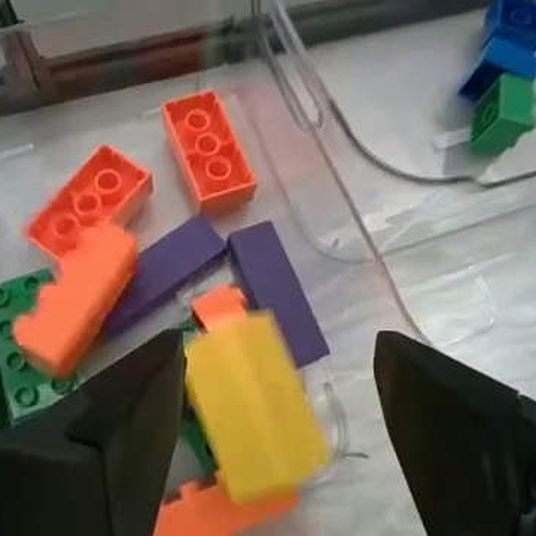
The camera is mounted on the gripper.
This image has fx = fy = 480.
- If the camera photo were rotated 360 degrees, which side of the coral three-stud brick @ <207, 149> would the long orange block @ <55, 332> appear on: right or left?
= left
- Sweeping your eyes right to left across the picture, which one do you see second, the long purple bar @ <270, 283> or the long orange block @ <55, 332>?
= the long orange block
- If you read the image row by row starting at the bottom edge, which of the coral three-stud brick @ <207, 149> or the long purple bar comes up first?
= the long purple bar
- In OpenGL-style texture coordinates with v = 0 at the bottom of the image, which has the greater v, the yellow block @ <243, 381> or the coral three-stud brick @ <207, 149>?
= the coral three-stud brick
